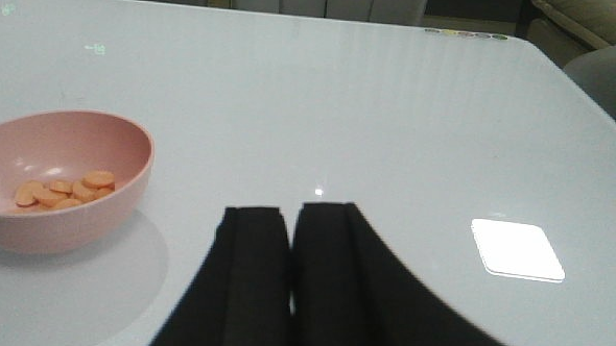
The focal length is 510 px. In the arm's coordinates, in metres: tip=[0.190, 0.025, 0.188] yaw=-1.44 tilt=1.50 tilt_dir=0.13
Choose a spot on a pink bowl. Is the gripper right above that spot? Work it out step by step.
Pink bowl: at (48, 146)
Where the gripper would land: (292, 244)
Gap right in the image ≈ -0.184 m
Gap up in the image ≈ 0.262 m
Image right, in the arm's axes = (cos(yaw), sin(yaw)) = (cos(-1.44), sin(-1.44)) = (0.130, -0.991)
Image up, in the arm's axes = (-sin(yaw), cos(yaw)) = (0.991, 0.130)
Move = gap right × image right + gap up × image up = -0.184 × (0.130, -0.991) + 0.262 × (0.991, 0.130) = (0.236, 0.216) m
New position = tip + move = (0.190, 0.025) + (0.236, 0.216) = (0.426, 0.241) m
Length of the move = √(0.236² + 0.216²) = 0.320 m
Lined up (within 0.02 m)? 0.320 ≥ 0.02, so no
